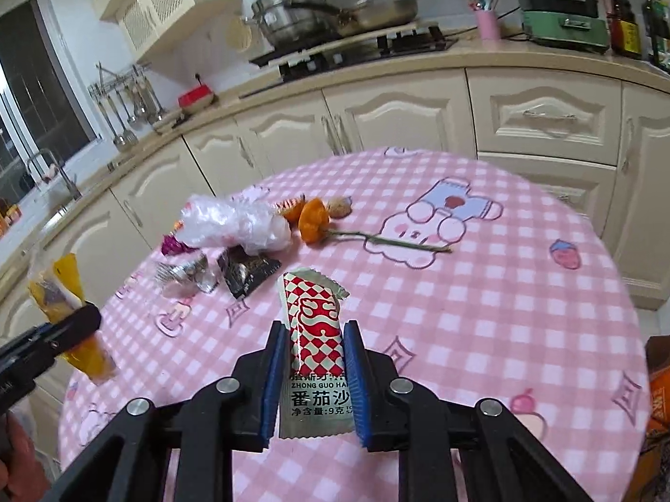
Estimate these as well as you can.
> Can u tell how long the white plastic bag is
I'd put the white plastic bag at 0.11 m.
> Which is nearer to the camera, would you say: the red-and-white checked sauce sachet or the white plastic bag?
The red-and-white checked sauce sachet is closer to the camera.
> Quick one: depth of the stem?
Roughly 0.25 m from the viewpoint.
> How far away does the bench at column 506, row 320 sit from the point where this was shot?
The camera is 0.16 m from the bench.
